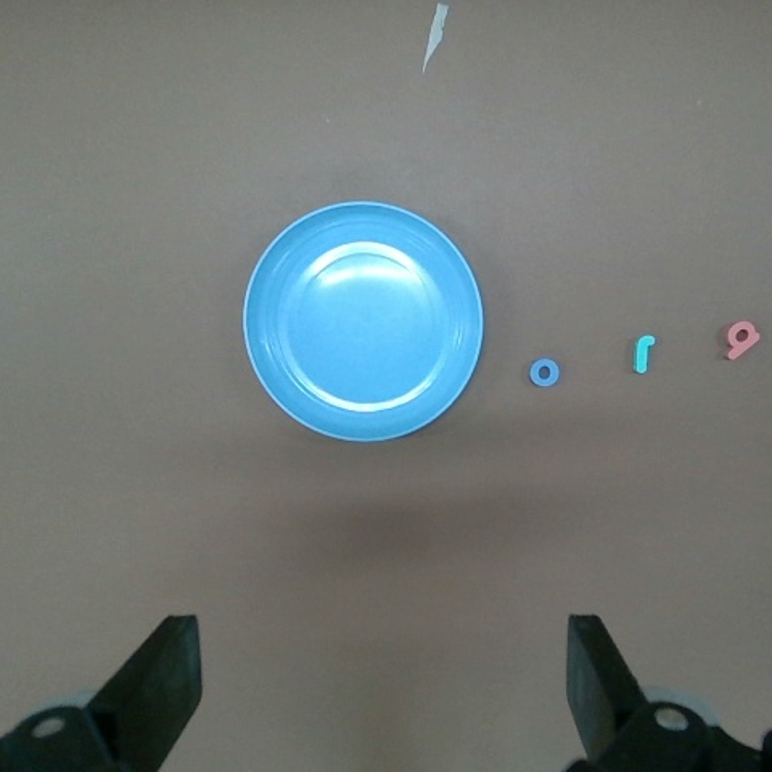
Q1. Point the gripper at the blue plate seen at (364,317): going by the camera picture, up or down?
A1. Go up.

Q2. Which way must you shift to be aligned with the blue plate seen at (364,317): left or right?
A2. The blue plate seen at (364,317)? left.

Q3. How much reach is still needed along the approach axis to get level with the blue plate seen at (364,317)?
A3. Around 0.378 m forward.

